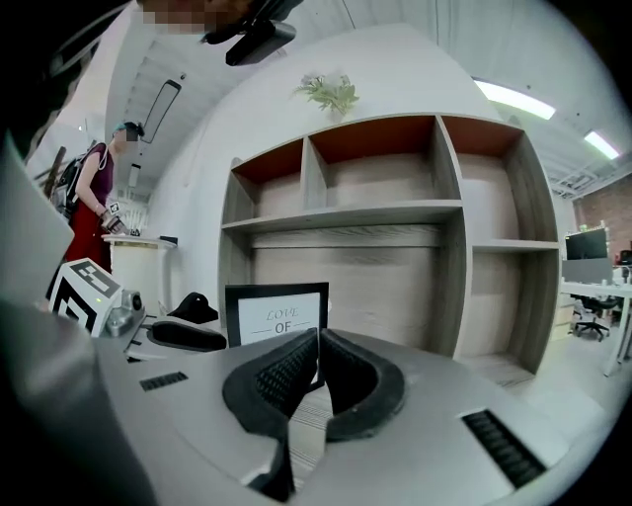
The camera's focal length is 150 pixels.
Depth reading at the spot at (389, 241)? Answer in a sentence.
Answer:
The distance between the lens and the spot at (389, 241) is 35.6 centimetres.
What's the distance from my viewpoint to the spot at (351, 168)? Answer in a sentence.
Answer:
As far as I can tell, the spot at (351, 168) is 42.2 centimetres from the camera.
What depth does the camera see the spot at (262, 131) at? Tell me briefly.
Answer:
The spot at (262, 131) is at a depth of 62.6 centimetres.
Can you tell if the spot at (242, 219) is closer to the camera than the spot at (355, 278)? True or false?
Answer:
false
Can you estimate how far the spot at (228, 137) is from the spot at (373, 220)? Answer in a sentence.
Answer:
The distance separating the spot at (373, 220) and the spot at (228, 137) is roughly 112.3 centimetres.
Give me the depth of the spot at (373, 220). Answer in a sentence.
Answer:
In camera coordinates, the spot at (373, 220) has a depth of 33.2 centimetres.
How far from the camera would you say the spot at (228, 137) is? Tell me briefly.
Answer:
The spot at (228, 137) sits 78.2 centimetres from the camera.
